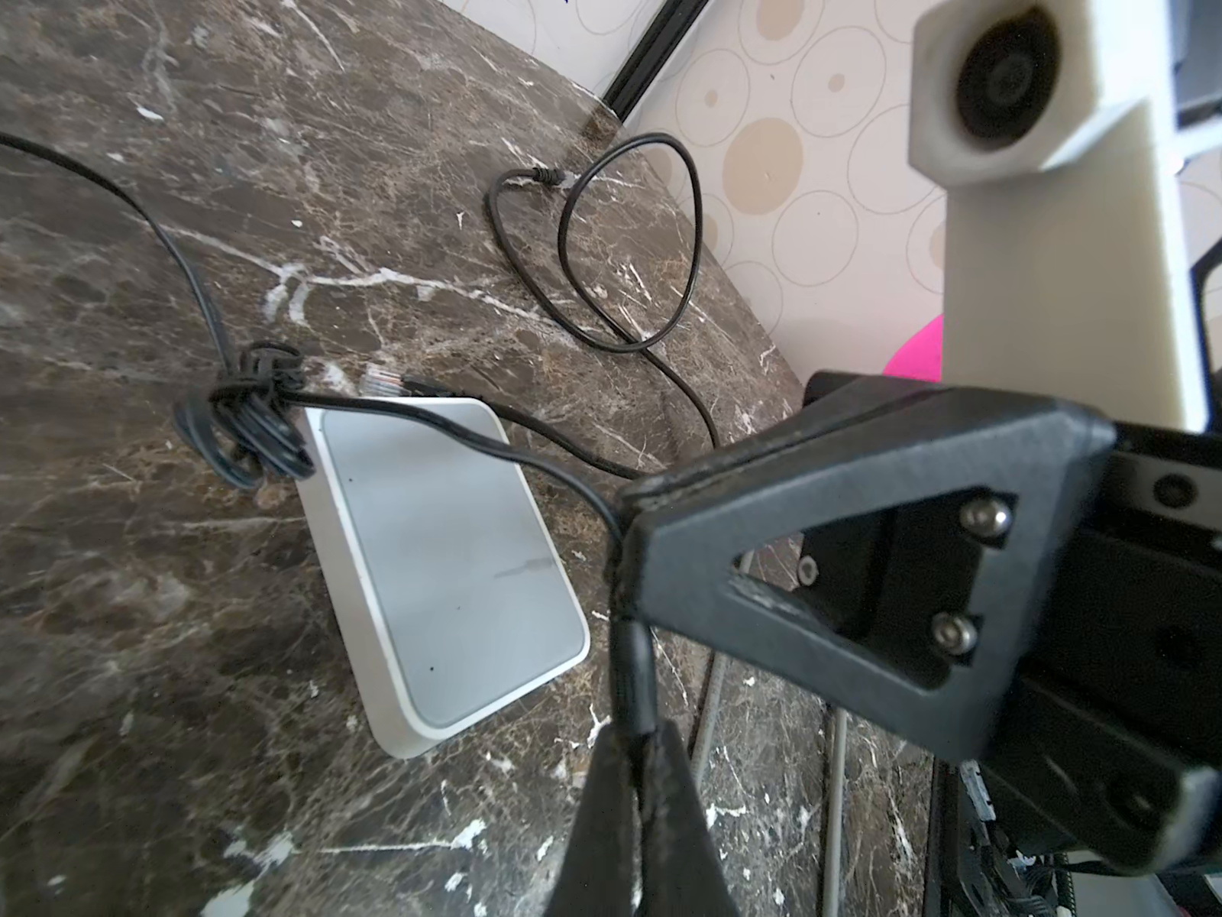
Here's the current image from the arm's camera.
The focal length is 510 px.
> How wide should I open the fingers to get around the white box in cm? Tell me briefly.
7.2 cm
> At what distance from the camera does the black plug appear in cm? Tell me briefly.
8.6 cm or so.
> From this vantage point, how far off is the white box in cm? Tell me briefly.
Its depth is about 16.3 cm.
